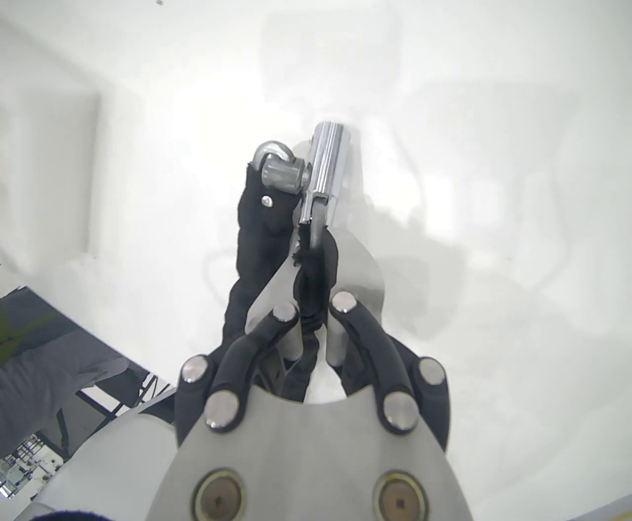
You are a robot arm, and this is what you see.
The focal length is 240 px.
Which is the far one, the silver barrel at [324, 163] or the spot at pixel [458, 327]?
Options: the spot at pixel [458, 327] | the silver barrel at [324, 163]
the spot at pixel [458, 327]
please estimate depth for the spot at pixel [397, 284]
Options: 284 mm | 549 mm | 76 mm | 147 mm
147 mm
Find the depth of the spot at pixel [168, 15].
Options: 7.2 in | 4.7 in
4.7 in
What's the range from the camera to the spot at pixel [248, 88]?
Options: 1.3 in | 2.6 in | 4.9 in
4.9 in
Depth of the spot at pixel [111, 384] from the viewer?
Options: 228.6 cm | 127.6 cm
127.6 cm
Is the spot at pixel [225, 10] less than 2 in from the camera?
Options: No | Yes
No
